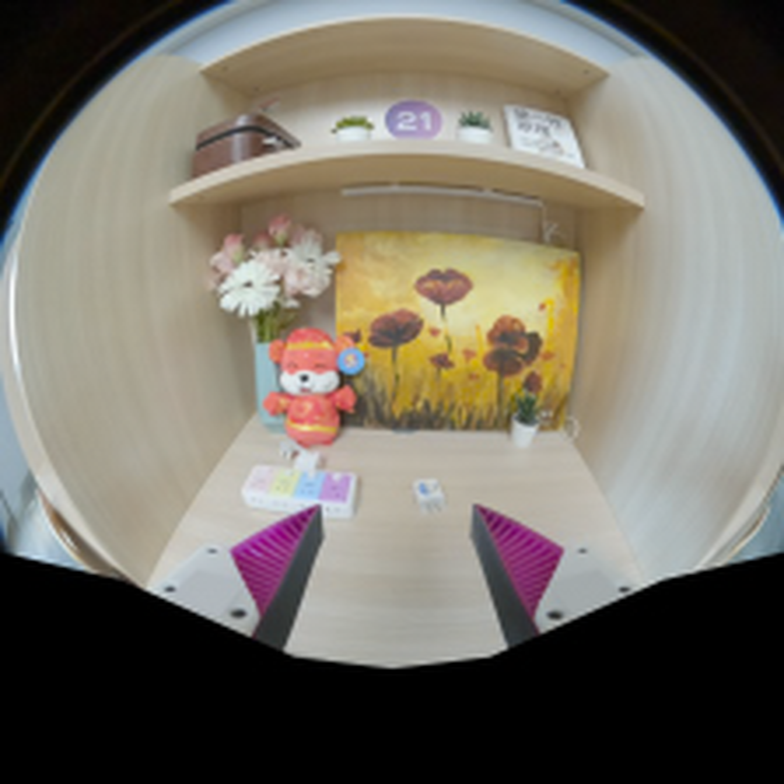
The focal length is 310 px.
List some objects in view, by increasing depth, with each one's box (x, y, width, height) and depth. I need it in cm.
- white power strip: [242, 466, 115, 52]; 44.2 cm
- small white box: [413, 480, 31, 34]; 44.8 cm
- flower bouquet: [206, 214, 134, 216]; 47.2 cm
- red plush toy: [262, 329, 102, 119]; 54.0 cm
- small potted plant: [511, 371, 31, 77]; 56.2 cm
- blue vase: [256, 343, 28, 91]; 57.0 cm
- poppy flower painting: [336, 231, 245, 199]; 57.3 cm

